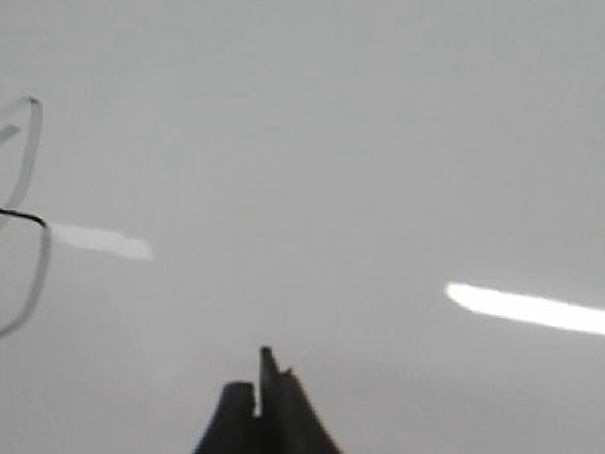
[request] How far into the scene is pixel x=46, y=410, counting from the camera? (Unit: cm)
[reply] 40.5cm
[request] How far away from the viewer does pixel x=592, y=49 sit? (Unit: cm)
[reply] 36.8cm
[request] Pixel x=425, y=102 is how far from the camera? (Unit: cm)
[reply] 38.5cm
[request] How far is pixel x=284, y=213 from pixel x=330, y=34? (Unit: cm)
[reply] 10.4cm
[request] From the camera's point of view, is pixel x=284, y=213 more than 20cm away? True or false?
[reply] true
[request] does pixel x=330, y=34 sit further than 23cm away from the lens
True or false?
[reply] true
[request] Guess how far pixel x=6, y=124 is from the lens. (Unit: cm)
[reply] 45.2cm
